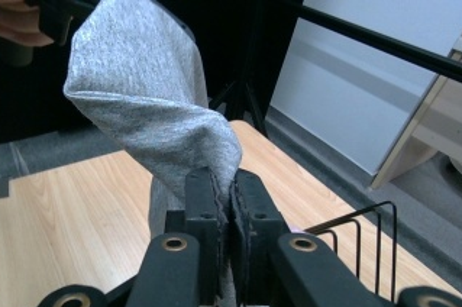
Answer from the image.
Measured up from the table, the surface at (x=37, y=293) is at 0.0 cm.
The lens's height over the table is 38.7 cm.
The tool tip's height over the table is 30.8 cm.
